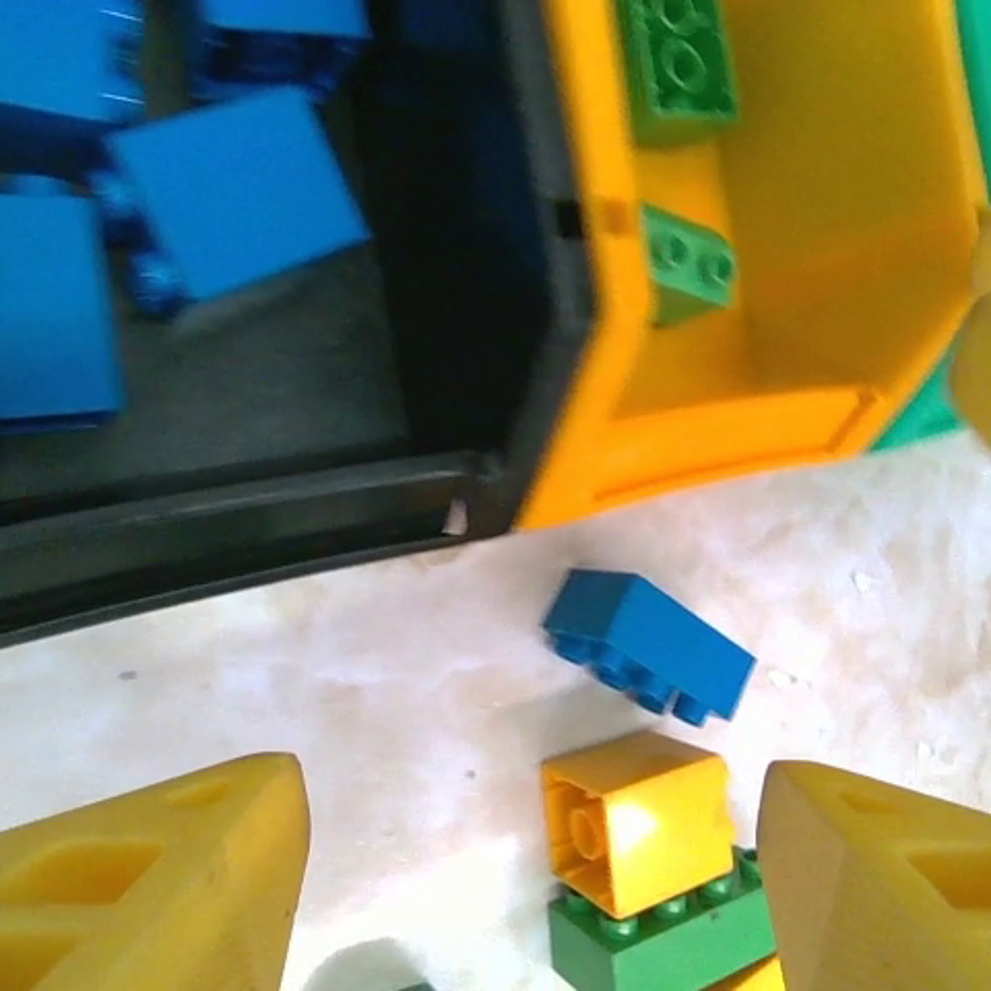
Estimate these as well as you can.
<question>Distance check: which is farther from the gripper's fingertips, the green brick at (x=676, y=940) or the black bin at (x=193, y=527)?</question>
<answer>green brick</answer>
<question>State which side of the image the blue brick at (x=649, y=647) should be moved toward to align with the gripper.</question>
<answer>left</answer>
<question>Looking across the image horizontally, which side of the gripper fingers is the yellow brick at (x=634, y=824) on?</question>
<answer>right</answer>
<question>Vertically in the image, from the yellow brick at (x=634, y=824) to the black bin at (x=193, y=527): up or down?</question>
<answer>up</answer>
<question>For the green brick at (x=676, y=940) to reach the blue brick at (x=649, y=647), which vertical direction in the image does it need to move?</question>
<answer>up</answer>
